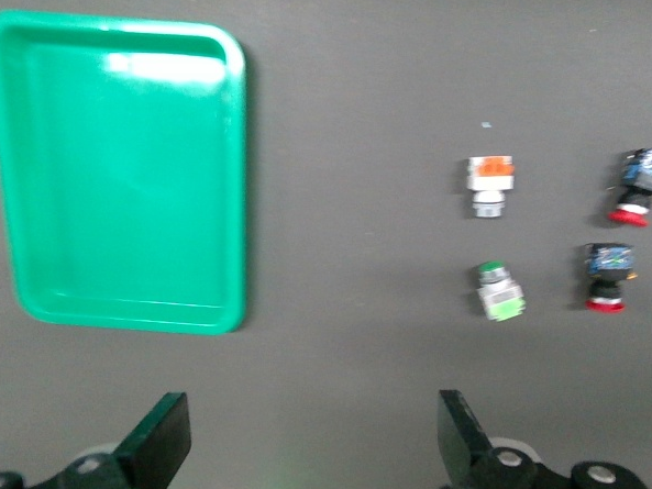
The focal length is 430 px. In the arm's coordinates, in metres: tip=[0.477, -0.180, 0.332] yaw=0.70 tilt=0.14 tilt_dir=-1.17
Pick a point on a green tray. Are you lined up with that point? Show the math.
Green tray: pixel (120, 113)
Going straight down, the gripper lands at: (345, 247)
Error right in the image ≈ -0.243 m
Error up in the image ≈ 0.155 m
Image right, in the arm's axes = (cos(yaw), sin(yaw)) = (cos(0.70), sin(0.70)) = (0.765, 0.644)
Image up, in the arm's axes = (-sin(yaw), cos(yaw)) = (-0.644, 0.765)
Move = error right · image right + error up · image up = -0.243 · (0.765, 0.644) + 0.155 · (-0.644, 0.765) = (-0.286, -0.038) m
New position = tip + move = (0.477, -0.180) + (-0.286, -0.038) = (0.191, -0.218) m
Length of the move = √((-0.286)² + (-0.038)²) = 0.289 m
Lined up (within 0.02 m)? 0.289 ≥ 0.02, so no
